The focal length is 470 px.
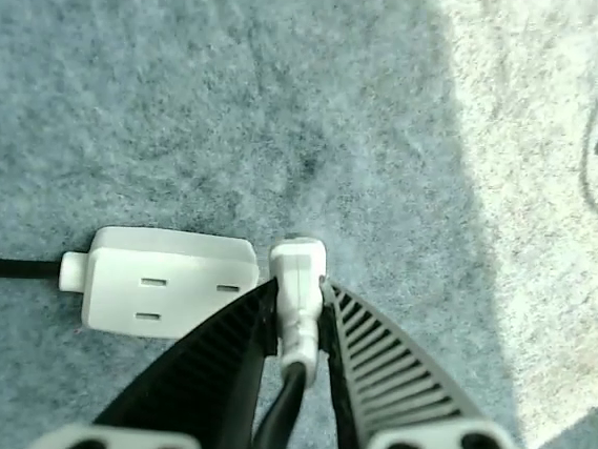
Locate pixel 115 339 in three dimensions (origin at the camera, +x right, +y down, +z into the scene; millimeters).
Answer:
(-62, 39, 162)

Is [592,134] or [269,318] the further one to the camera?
[592,134]

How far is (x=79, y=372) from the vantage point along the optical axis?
163mm

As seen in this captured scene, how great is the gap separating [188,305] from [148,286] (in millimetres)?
14

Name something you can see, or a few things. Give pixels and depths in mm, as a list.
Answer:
- white outlet socket [169, 281]: 147 mm
- small white plug [296, 263]: 126 mm

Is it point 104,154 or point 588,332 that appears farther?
point 588,332

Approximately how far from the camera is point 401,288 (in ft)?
0.651

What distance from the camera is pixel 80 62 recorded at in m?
0.124

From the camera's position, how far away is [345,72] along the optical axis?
148 mm

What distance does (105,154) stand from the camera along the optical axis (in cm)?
13.6

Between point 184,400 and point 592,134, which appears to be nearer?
point 184,400

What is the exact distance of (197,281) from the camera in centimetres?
15.0

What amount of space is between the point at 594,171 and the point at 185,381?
198 mm

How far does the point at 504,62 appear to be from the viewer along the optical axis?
16.7 centimetres

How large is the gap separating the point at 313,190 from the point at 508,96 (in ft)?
0.264

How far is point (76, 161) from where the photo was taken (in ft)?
0.440

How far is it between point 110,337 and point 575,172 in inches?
7.75

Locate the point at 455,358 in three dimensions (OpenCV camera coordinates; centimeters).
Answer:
(7.7, 6.6, 23.2)
